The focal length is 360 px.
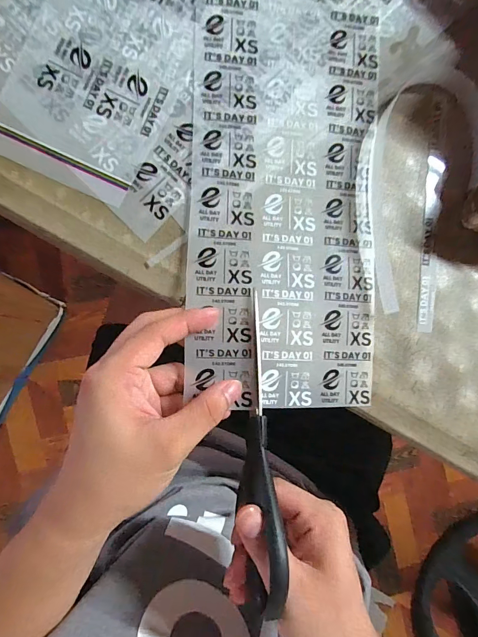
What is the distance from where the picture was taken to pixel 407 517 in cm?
103.7

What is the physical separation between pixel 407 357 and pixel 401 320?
2.8cm

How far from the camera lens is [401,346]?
0.861ft

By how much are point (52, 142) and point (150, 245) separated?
9.0 cm

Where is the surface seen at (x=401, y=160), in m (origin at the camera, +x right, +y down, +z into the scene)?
(0.122, -0.117, 0.273)

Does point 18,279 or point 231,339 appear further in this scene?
point 18,279

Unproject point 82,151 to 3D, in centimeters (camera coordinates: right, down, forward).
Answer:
(-10.1, -10.8, 24.6)

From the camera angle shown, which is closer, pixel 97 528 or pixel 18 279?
pixel 97 528

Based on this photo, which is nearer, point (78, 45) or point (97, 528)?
point (97, 528)

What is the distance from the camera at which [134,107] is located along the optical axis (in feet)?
0.83

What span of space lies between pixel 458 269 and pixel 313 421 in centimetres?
23.2

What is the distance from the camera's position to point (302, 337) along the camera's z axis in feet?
0.80

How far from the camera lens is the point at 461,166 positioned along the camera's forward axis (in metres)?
0.28

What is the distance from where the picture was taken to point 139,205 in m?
0.25

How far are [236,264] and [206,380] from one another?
3.16 inches

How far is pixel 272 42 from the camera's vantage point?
26.5 centimetres

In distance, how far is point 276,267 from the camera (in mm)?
248

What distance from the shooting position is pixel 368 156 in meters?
0.27

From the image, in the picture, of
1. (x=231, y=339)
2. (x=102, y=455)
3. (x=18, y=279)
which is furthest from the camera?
(x=18, y=279)

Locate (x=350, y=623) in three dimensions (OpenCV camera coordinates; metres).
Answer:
(0.063, 0.171, 0.187)

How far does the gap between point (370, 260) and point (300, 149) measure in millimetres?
93

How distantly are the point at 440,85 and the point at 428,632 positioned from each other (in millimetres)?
1430

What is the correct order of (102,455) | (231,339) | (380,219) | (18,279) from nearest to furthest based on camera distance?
(102,455), (231,339), (380,219), (18,279)
